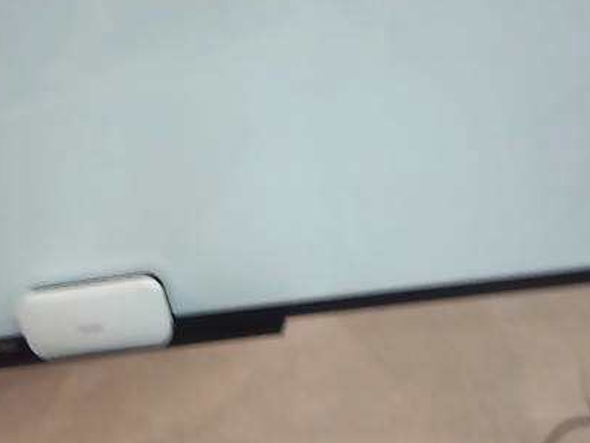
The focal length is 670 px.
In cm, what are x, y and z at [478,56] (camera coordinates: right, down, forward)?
(12.7, -11.4, 46.9)

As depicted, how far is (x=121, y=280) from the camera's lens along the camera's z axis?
1.833ft

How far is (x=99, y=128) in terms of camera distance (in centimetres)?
51.0

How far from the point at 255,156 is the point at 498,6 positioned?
0.656ft

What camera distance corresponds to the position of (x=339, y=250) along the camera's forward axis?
546 millimetres

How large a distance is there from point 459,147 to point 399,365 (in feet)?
3.56

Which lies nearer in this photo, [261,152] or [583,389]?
[261,152]

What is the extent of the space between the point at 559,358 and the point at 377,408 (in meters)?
0.40

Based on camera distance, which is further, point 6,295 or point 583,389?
point 583,389

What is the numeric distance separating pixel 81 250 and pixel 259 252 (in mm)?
152

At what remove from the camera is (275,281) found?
56.3 cm

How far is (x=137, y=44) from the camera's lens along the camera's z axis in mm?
479

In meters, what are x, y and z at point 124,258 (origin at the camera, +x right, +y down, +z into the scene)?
(-0.144, 0.031, 0.562)

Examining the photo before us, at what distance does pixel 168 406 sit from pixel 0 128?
1.15 metres

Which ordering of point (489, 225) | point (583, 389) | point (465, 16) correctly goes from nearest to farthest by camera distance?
point (465, 16) < point (489, 225) < point (583, 389)

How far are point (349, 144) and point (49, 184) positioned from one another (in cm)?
24.3

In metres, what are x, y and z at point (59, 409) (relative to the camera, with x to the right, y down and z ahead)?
(-0.574, 0.459, 1.623)

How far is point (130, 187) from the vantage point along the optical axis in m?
0.53

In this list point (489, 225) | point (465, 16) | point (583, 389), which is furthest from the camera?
point (583, 389)

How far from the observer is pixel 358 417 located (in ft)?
4.58

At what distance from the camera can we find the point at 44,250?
564 mm

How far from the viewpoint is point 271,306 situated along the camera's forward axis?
0.57 m
